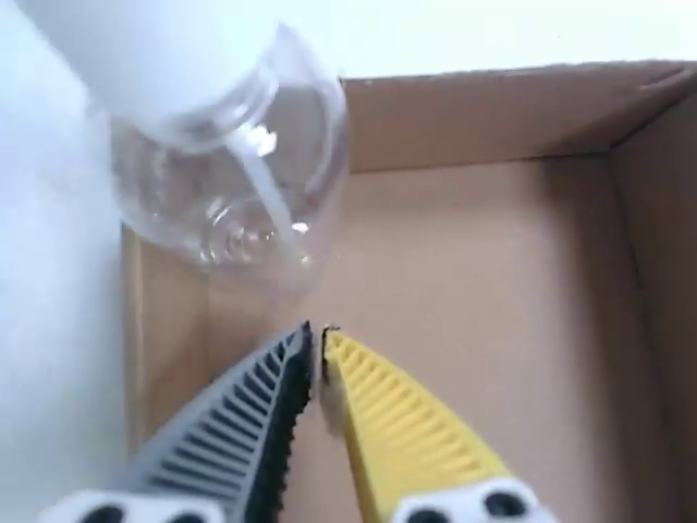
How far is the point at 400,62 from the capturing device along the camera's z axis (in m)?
0.183

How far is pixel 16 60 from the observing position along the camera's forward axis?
0.567ft

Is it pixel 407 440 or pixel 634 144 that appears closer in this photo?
pixel 407 440

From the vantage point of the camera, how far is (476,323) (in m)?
0.169

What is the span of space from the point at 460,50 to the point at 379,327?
0.355 ft

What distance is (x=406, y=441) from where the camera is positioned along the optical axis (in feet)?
0.295

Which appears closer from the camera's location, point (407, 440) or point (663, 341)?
point (407, 440)

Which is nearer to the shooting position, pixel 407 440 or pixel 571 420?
pixel 407 440

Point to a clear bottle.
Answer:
[234,185]

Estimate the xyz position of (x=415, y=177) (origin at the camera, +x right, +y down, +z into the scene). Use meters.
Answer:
(0.024, -0.031, 0.180)

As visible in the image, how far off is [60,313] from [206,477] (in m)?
0.106

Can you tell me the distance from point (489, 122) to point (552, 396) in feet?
0.301

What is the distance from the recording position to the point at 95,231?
16.3 centimetres

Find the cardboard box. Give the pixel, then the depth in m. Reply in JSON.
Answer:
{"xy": [489, 271], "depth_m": 0.173}

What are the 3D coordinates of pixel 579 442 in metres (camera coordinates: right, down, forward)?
(0.075, 0.059, 0.161)

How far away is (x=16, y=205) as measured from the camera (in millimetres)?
161

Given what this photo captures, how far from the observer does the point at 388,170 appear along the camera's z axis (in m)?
0.180

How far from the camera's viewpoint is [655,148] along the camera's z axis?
161mm

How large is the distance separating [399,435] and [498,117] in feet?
0.337
